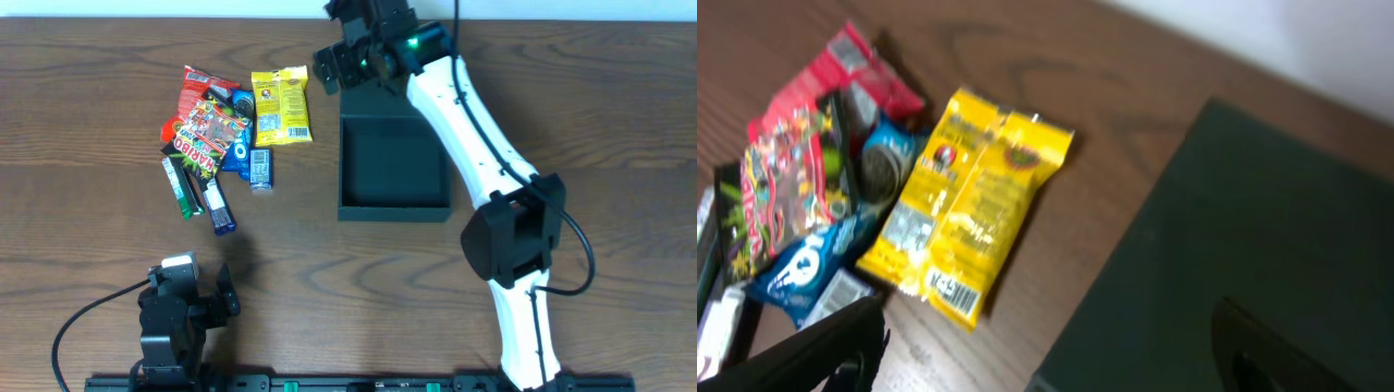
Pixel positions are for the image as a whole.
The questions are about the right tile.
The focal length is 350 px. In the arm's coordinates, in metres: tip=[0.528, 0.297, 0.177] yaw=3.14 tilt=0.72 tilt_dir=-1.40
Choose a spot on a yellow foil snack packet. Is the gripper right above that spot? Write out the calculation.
Yellow foil snack packet: pixel (969, 207)
Going straight down, the gripper lands at: (1073, 309)
Offset right in the image ≈ -0.079 m
Offset up in the image ≈ 0.072 m
Image right, in the arm's axes = (cos(yaw), sin(yaw)) = (cos(3.14), sin(3.14)) = (-1.000, 0.002)
Image up, in the arm's axes = (-sin(yaw), cos(yaw)) = (-0.002, -1.000)
Move = offset right · image right + offset up · image up = -0.079 · (-1.000, 0.002) + 0.072 · (-0.002, -1.000) = (0.079, -0.072) m
Goal = tip + move = (0.528, 0.297) + (0.079, -0.072) = (0.607, 0.225) m
Distance to move = √(0.079² + (-0.072)²) = 0.107 m
Lined up (within 0.02 m)? 0.107 ≥ 0.02, so no
